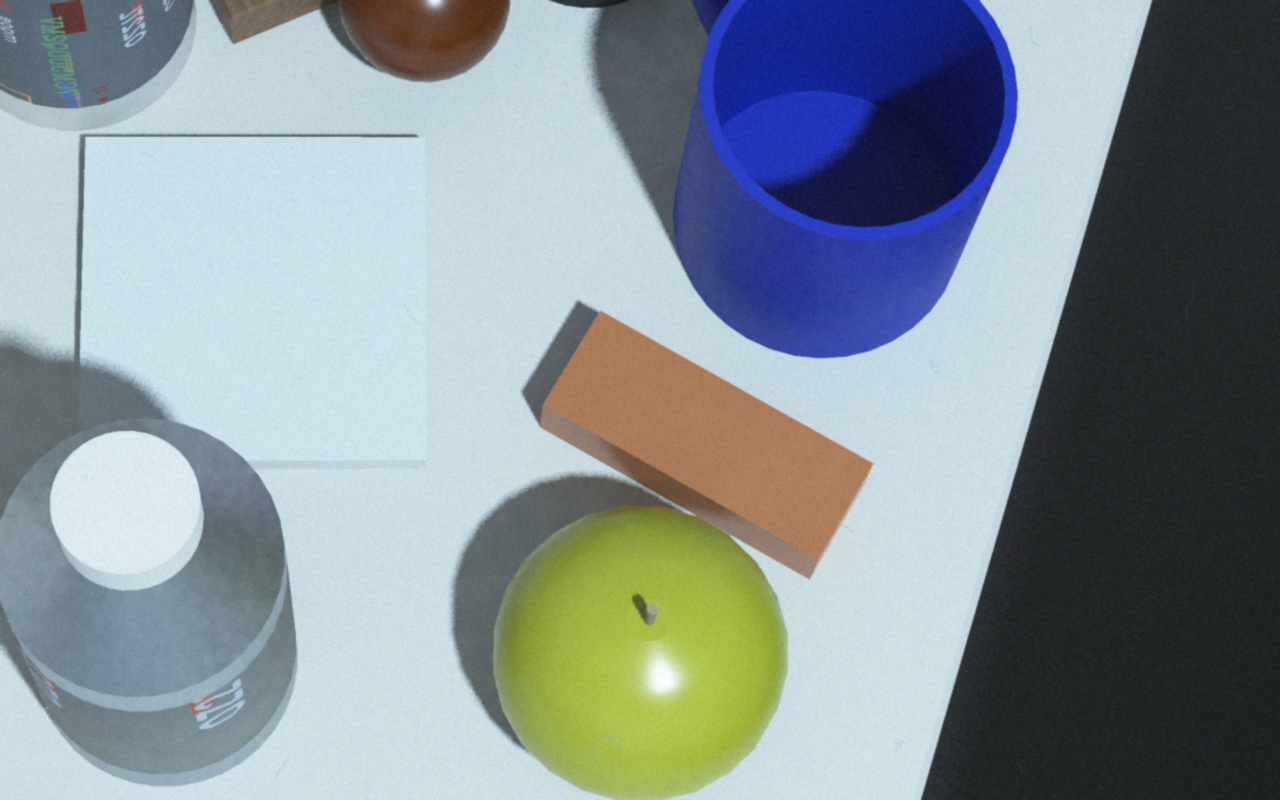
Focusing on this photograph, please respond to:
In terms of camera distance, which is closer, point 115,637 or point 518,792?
point 115,637

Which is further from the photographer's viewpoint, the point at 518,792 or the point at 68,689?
the point at 518,792

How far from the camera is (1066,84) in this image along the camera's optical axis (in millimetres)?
904

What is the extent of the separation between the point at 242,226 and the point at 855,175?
0.154 metres

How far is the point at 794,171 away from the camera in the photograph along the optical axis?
888 mm

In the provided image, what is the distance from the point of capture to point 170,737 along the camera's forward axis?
78.4 cm

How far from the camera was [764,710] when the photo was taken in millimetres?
805

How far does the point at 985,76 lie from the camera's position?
827mm

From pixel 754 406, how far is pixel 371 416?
0.093 metres

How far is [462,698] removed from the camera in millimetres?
846

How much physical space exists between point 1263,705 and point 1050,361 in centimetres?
19.7

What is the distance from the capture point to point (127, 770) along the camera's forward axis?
82.1 cm

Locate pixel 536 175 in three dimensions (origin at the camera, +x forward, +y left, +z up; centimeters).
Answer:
(88.8, 2.6, 5.6)

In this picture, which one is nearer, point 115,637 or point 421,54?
point 115,637

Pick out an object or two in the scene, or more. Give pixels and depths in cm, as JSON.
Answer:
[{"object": "tile", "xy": [259, 294], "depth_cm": 86.6}]

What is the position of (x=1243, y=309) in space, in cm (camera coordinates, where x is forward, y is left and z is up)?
(175.9, -30.0, 4.5)

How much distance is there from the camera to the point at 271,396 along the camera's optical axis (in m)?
0.858

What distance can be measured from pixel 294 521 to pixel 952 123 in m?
0.187
